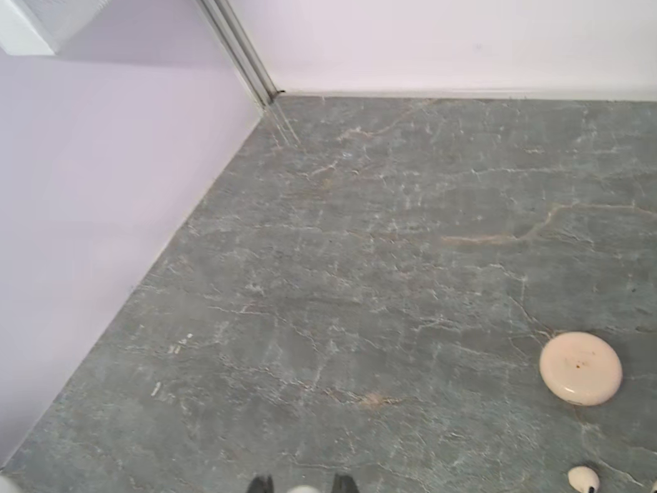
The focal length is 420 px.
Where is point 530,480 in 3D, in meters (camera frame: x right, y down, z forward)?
(0.139, 0.152, 0.299)

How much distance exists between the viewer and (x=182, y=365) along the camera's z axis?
0.489 m

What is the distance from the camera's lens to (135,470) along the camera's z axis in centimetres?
43.3

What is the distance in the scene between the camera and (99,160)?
0.593 m

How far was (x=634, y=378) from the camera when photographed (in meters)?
0.310

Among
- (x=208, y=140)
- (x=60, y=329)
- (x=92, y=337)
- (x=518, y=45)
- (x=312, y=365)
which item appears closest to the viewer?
(x=312, y=365)

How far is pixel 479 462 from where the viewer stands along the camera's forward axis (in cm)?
31.6

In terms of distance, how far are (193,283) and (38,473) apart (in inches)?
11.31

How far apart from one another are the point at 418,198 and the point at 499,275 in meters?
0.130

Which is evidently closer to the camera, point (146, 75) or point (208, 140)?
point (146, 75)

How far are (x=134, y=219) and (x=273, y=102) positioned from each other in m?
0.304

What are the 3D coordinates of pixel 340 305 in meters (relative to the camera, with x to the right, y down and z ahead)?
(0.011, 0.058, 0.445)

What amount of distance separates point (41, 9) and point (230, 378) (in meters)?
0.387

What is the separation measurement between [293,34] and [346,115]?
0.507 ft

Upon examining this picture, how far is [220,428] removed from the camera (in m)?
0.420

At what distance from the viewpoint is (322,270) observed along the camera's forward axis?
0.482 meters

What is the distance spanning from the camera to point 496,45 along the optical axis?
0.508 meters

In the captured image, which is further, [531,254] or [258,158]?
[258,158]

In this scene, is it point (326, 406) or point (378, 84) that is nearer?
point (326, 406)

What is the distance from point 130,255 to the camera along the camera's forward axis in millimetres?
647

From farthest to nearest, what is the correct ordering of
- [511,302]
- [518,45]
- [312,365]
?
1. [518,45]
2. [312,365]
3. [511,302]

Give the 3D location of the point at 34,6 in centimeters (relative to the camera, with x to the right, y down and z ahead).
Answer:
(-27.5, -20.9, 38.0)

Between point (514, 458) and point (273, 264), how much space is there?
319 mm
